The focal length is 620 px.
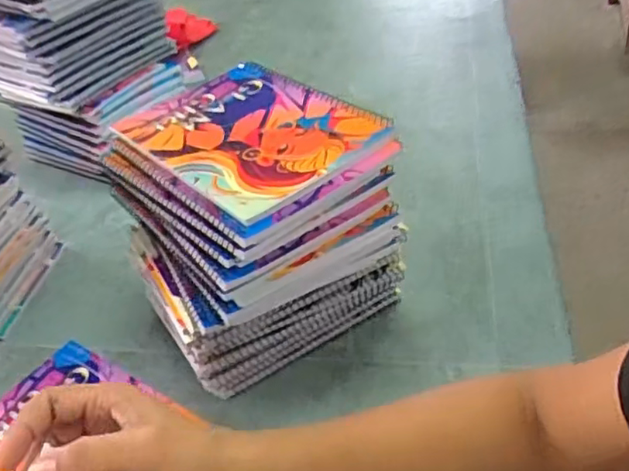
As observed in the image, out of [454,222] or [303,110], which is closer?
[303,110]

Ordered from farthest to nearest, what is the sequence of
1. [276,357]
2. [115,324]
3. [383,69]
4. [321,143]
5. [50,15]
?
[383,69] → [50,15] → [115,324] → [276,357] → [321,143]

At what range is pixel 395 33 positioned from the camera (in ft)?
3.823

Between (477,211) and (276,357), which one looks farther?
(477,211)

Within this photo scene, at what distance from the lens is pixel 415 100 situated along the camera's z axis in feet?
3.174

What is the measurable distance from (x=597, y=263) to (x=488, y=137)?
1449 millimetres

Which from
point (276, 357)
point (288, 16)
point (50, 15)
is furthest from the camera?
point (288, 16)

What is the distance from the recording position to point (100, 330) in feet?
2.064

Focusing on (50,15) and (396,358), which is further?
(50,15)

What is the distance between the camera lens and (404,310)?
611 millimetres

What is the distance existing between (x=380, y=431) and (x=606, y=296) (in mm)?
1940

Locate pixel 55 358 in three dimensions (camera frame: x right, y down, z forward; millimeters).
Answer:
(-248, 118, 595)

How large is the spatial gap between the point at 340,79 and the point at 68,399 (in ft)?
2.759

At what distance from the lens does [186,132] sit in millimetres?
506

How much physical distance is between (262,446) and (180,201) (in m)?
0.193

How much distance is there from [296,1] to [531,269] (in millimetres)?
993

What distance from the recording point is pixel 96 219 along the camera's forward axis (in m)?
0.799

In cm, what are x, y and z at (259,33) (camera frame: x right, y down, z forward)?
(-11.8, -43.1, 132.8)

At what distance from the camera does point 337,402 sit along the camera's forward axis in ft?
1.770

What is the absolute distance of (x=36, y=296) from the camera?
0.684 meters

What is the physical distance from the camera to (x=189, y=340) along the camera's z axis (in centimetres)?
46.9

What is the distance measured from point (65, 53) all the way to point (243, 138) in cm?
38.8

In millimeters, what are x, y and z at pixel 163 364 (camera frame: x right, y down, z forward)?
(-142, 121, 585)
